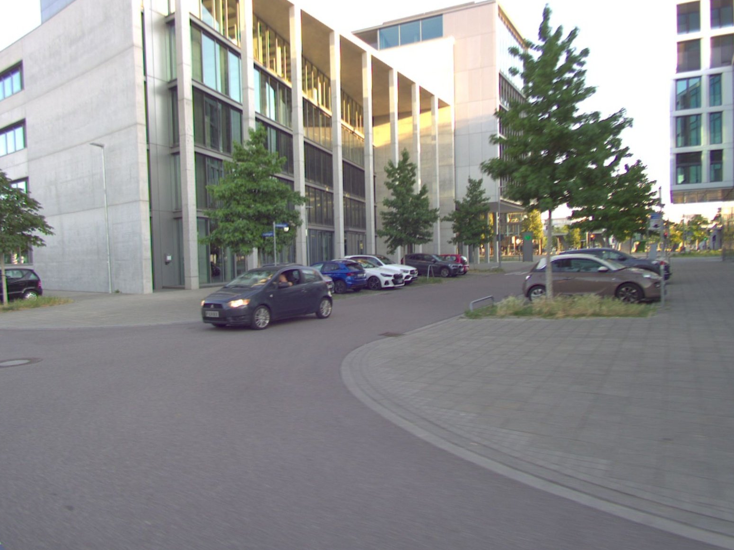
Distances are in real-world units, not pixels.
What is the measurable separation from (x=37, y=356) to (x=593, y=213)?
878 inches

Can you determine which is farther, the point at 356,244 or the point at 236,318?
the point at 356,244

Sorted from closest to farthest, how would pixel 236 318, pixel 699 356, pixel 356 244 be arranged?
1. pixel 699 356
2. pixel 236 318
3. pixel 356 244

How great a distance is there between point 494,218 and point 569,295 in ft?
181

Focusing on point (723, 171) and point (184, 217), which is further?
point (723, 171)

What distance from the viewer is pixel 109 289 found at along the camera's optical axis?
2211 cm

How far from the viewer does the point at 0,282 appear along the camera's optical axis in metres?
17.1

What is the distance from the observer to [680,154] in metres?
47.5

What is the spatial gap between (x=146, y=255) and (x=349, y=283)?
377 inches

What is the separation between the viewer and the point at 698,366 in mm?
6201

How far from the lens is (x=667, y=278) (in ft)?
40.5

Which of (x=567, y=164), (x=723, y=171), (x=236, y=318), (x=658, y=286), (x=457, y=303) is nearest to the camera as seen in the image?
(x=236, y=318)

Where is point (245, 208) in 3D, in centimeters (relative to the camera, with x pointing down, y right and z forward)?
(-235, -445, 1683)

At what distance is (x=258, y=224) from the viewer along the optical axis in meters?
17.7

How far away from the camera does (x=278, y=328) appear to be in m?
11.2

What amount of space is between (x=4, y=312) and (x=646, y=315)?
2005 centimetres

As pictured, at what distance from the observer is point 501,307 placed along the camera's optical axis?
46.5 feet

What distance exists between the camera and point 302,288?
1234 centimetres

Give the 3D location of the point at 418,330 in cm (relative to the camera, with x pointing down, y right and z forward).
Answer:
(127, 118, 1120)

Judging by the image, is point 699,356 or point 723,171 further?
point 723,171

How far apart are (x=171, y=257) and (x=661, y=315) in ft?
73.4

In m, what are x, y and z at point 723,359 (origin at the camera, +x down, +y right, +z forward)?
(1.06, 4.57, 6.52)

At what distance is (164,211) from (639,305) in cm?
2205
